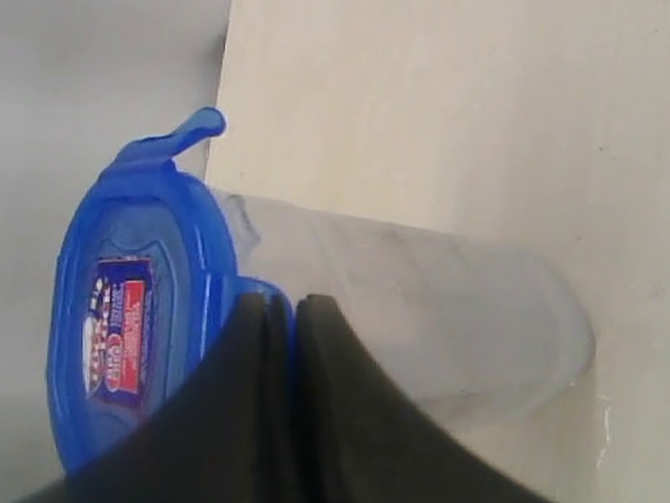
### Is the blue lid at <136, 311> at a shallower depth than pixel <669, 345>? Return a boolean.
true

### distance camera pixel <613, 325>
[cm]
approx. 26.1 cm

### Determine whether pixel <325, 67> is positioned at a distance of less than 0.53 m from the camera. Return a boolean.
true

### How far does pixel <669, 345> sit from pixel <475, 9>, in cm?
approx. 16.1 cm

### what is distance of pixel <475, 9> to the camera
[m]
approx. 0.311 m

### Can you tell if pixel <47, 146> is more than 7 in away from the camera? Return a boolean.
true

